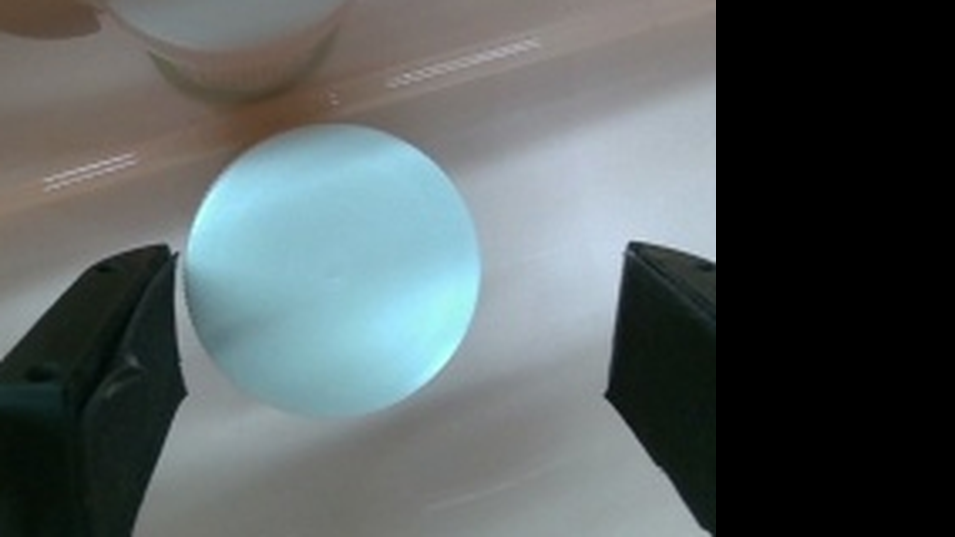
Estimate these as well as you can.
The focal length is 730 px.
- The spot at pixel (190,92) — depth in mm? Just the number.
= 141
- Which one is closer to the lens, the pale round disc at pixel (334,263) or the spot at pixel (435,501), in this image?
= pale round disc at pixel (334,263)
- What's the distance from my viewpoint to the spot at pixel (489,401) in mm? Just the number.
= 162
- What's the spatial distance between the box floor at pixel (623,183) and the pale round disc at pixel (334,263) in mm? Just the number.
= 98
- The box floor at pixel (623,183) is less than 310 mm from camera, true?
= yes
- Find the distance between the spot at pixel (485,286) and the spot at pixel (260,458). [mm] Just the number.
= 60
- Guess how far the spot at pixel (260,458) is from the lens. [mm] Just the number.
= 156
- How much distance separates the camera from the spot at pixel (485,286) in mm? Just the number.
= 158
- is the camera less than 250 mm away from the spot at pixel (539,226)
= yes
